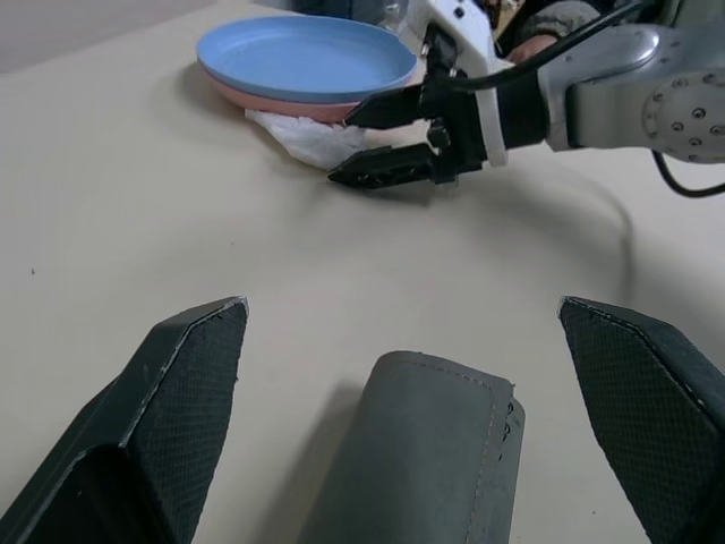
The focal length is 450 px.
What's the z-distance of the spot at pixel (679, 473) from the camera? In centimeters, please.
6.4 centimeters.

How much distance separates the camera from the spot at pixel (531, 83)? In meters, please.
0.254 meters.

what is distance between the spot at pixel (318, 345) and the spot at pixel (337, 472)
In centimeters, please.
7.4 centimeters.

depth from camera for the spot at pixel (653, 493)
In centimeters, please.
6.9 centimeters.

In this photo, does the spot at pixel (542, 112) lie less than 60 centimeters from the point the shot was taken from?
Yep.

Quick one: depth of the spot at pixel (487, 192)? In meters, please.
0.316 meters.

